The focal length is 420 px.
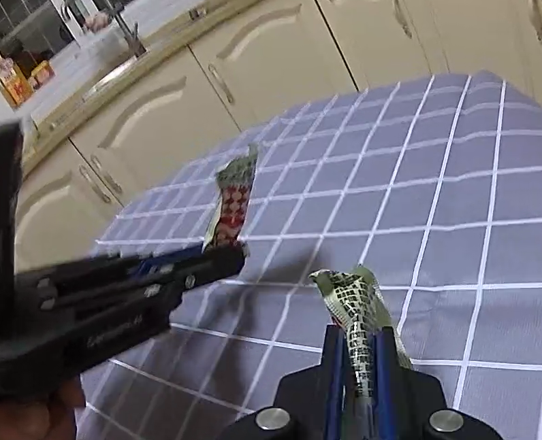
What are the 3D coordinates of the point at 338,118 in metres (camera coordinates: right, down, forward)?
(0.057, -0.089, 0.358)

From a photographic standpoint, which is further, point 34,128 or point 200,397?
point 34,128

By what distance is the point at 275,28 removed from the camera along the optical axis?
3.988 feet

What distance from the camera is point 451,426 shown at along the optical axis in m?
0.07

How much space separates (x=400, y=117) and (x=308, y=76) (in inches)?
42.53

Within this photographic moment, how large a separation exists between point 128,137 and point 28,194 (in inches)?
13.59

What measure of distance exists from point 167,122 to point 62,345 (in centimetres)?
113.0

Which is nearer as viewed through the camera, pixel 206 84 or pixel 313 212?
pixel 313 212

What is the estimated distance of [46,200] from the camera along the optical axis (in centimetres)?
111.2

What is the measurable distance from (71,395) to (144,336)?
5.6 centimetres

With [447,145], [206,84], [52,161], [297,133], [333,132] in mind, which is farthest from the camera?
[206,84]

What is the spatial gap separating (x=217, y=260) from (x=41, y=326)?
10.2 cm

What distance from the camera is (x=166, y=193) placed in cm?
44.2

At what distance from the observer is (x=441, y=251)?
0.628 feet

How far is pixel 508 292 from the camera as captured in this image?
0.15 m

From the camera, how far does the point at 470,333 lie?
0.497 feet

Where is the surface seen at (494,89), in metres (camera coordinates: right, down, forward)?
(0.163, -0.101, 0.272)

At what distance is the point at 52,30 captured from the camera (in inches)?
59.49

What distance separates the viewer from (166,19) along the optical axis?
1601 mm

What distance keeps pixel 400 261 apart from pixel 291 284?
0.06 metres

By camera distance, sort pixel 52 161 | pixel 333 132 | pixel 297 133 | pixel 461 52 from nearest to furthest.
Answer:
1. pixel 333 132
2. pixel 297 133
3. pixel 461 52
4. pixel 52 161

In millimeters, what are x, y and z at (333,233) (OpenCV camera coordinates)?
(37, 8, 247)

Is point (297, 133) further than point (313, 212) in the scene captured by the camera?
Yes
